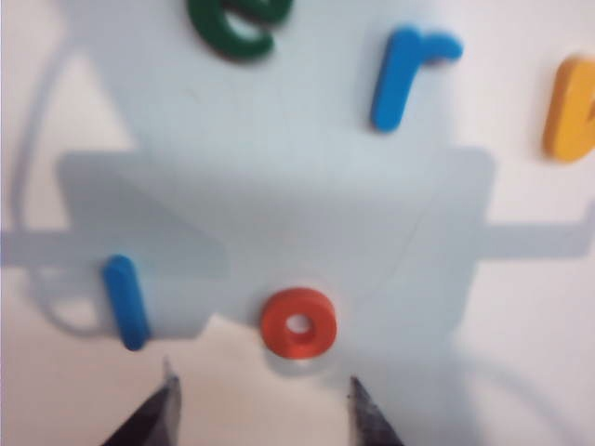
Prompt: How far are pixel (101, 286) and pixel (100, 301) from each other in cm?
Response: 0.6 cm

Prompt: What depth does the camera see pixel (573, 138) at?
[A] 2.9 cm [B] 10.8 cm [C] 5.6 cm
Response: B

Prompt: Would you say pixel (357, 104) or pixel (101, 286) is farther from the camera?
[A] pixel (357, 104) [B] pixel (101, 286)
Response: B

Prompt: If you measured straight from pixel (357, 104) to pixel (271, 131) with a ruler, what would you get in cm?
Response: 2.3 cm

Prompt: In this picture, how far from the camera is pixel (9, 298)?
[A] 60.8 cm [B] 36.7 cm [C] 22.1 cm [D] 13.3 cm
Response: D

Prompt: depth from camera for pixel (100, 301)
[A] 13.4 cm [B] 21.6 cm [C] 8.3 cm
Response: A

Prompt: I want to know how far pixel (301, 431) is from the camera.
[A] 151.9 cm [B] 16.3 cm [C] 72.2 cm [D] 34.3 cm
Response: B

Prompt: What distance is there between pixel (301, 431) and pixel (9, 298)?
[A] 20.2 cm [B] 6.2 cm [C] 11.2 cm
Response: C

